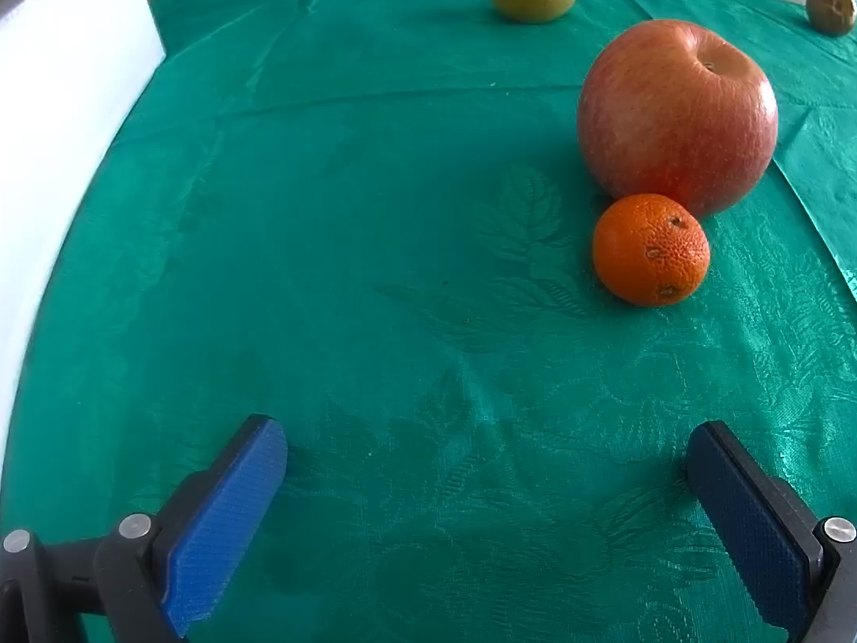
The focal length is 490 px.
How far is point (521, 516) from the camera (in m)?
0.104
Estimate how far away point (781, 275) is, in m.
0.144
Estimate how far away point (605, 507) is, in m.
0.104
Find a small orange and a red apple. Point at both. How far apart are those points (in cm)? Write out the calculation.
Small orange: pixel (652, 253), depth ≈ 12.1 cm
Red apple: pixel (674, 114), depth ≈ 12.2 cm
Gap in the image plane ≈ 4.0 cm
Depth gap = 12.2 − 12.1 = 0.1 cm
Distance = √(gap in the image plane² + depth gap²) = √(4.0² + 0.1²) = 4.0 cm
